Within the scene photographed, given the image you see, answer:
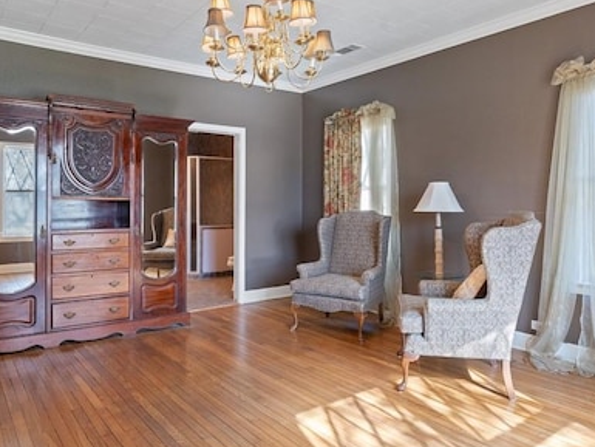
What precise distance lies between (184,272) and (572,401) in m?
3.49

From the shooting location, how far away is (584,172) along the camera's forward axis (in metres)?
3.73

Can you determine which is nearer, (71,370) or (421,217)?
(71,370)

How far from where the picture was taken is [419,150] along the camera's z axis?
5.09 meters

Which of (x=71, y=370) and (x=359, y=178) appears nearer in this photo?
(x=71, y=370)

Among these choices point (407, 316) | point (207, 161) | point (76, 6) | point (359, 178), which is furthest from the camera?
point (207, 161)

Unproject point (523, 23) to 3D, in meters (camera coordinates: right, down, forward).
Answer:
(1.90, -1.68, 4.16)

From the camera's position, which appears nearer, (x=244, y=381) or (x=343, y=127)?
(x=244, y=381)

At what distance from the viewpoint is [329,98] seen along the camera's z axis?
20.2ft

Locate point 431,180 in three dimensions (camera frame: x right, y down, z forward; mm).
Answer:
(1357, -436, 4954)

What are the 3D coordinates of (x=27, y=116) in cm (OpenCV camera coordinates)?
(-228, -90, 402)

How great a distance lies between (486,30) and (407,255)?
2.28 m

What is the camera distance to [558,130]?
12.7 feet

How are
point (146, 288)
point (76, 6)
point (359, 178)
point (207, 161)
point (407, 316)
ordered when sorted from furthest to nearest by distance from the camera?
1. point (207, 161)
2. point (359, 178)
3. point (146, 288)
4. point (76, 6)
5. point (407, 316)

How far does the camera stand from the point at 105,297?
4446mm

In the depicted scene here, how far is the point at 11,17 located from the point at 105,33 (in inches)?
30.1

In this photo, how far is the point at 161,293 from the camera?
4802mm

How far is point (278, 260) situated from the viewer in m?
6.48

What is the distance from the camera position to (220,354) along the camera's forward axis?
403 cm

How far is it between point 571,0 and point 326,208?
3.23 meters

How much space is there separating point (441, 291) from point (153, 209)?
278cm

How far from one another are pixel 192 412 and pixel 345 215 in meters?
2.96

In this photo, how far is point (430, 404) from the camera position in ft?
10.0
